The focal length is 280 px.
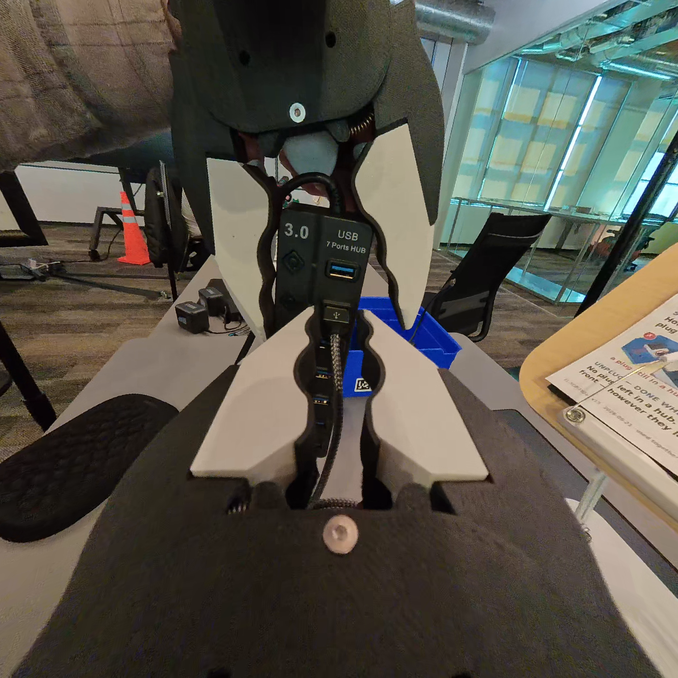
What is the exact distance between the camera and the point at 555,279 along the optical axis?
3.978m

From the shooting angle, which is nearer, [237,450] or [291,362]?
[237,450]

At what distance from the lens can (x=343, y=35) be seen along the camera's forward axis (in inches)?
3.76

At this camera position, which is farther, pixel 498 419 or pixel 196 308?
pixel 196 308

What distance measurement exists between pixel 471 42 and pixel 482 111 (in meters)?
1.019

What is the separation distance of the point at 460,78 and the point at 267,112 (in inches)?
217.28

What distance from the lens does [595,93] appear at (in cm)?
458.3

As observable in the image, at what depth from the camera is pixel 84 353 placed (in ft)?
5.571

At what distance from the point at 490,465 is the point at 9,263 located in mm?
4340

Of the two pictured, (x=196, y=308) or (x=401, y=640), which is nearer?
(x=401, y=640)

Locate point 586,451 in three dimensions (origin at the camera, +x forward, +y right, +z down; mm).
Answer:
(218, 189, 86)

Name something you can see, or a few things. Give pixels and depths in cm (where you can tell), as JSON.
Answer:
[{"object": "hub", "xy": [319, 256], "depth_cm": 14.0}, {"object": "blue bin", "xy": [422, 341]}, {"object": "plug", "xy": [335, 314], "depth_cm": 14.5}, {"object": "cable", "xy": [335, 363]}]

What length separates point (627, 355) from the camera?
232 mm

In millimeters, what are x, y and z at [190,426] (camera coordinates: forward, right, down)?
(73, -38, 22)

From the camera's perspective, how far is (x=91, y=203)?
394.9cm

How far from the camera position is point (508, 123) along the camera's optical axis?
4668 millimetres

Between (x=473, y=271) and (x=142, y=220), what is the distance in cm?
384.8

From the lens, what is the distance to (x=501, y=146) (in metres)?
4.828
